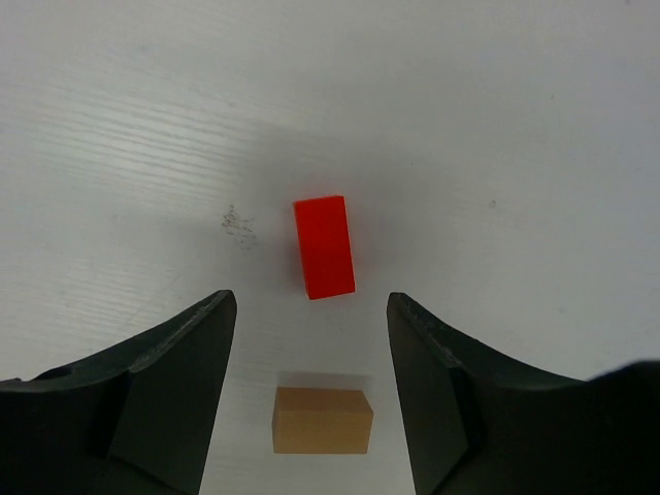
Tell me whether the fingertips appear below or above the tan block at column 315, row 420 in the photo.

Above

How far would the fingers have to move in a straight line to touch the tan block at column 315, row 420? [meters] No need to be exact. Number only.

0.09

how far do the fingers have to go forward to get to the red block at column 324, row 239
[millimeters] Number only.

49

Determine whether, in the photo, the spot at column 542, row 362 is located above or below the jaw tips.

Below

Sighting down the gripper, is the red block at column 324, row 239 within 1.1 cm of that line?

No

